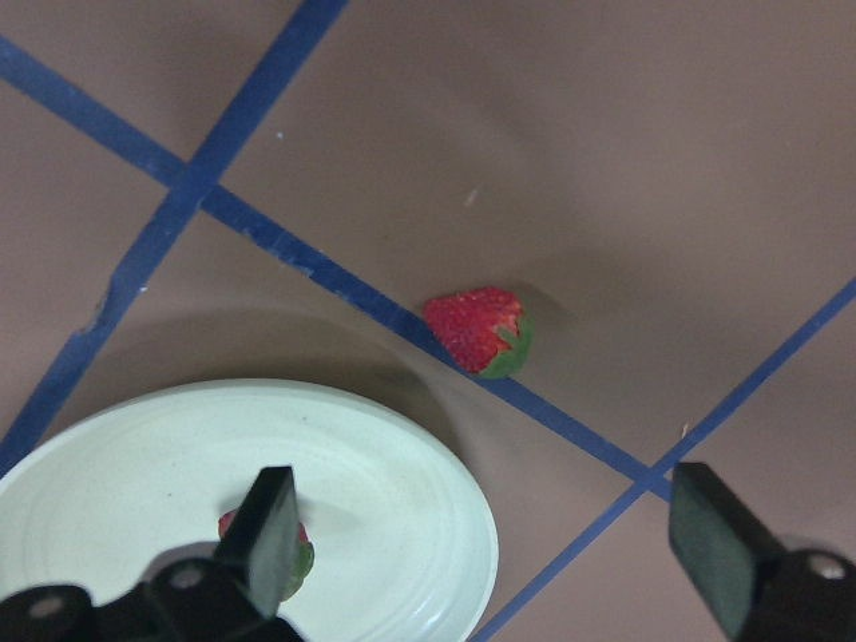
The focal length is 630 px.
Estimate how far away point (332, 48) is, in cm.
17.9
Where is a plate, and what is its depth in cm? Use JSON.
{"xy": [135, 484], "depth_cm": 22.7}
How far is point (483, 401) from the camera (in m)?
0.251
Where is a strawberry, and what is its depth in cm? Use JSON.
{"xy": [479, 324], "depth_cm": 20.5}
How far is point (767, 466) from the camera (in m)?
0.309
